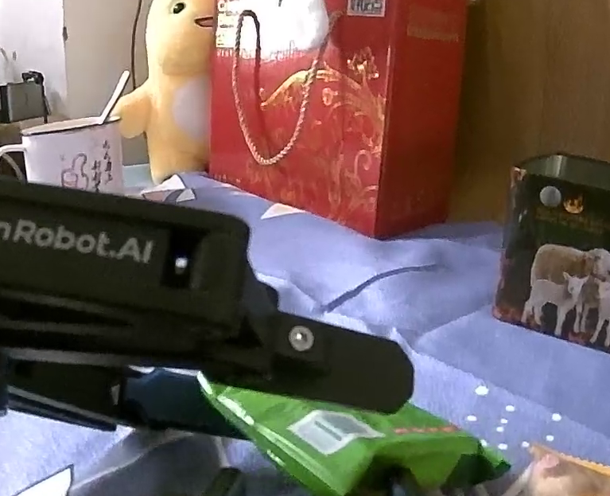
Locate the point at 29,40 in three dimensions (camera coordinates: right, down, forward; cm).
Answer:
(-39.2, -31.2, 75.2)

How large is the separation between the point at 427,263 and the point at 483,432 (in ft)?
0.564

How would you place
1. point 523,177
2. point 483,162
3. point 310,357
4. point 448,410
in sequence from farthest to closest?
point 483,162, point 523,177, point 448,410, point 310,357

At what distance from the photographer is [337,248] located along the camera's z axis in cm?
39.0

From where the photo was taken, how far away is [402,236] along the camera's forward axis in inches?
17.78

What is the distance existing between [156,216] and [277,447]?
0.238 feet

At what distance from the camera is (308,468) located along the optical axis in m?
0.123

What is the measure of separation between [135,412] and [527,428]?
14.6 centimetres

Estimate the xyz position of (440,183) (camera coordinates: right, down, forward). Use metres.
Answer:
(0.112, -0.055, 0.482)

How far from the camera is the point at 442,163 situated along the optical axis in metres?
0.476

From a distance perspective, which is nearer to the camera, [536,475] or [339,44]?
[536,475]

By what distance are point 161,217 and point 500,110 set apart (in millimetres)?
455

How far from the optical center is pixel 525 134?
471 mm

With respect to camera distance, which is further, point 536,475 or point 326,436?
point 536,475

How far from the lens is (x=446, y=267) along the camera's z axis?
1.215 feet

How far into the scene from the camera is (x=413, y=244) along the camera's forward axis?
15.91 inches

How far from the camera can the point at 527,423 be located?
0.211m

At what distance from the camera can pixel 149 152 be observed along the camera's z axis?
601 millimetres

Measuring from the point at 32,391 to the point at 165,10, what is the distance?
48.1 cm

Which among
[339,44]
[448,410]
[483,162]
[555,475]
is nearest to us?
[555,475]

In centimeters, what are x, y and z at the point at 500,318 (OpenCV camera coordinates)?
(10.7, 3.6, 31.0)

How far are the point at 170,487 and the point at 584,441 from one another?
153 mm

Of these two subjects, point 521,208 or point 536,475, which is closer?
point 536,475
